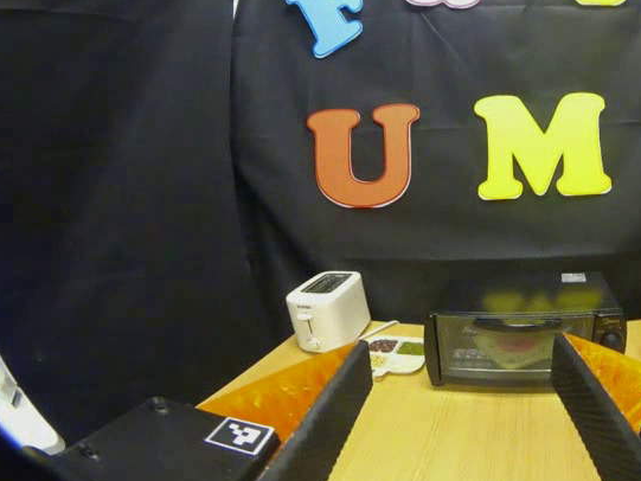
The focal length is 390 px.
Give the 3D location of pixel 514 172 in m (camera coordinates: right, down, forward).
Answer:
(0.453, -0.179, 0.791)

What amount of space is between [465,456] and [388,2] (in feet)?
3.794

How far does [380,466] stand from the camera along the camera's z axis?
1.528 ft

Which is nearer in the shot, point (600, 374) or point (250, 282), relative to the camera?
point (600, 374)

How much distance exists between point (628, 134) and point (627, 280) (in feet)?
1.389

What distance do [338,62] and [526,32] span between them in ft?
1.686

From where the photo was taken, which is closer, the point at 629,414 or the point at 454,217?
the point at 629,414

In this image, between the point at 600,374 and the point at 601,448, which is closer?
the point at 601,448

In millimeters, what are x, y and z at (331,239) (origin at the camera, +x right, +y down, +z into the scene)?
(28, -2, 1034)

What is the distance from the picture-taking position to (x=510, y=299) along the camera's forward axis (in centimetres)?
56.8

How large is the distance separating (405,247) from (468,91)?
472 millimetres

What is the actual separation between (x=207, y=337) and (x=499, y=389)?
0.756 m

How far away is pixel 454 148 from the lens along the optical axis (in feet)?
2.764

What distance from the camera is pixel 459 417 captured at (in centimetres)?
53.8

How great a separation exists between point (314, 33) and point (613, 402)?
3.699 ft

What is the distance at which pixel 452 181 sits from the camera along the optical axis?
2.832 ft

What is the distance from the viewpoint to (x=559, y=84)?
0.686 meters

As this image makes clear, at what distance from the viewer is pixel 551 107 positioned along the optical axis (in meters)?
0.710

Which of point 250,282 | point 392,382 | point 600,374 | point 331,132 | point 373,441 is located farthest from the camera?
point 250,282

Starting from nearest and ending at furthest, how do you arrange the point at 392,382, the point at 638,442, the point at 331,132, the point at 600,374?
the point at 638,442 → the point at 600,374 → the point at 392,382 → the point at 331,132

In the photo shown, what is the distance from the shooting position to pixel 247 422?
92 millimetres

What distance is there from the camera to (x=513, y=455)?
0.414 meters

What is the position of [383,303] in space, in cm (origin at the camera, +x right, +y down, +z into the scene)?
(16.1, 19.5, 100.5)
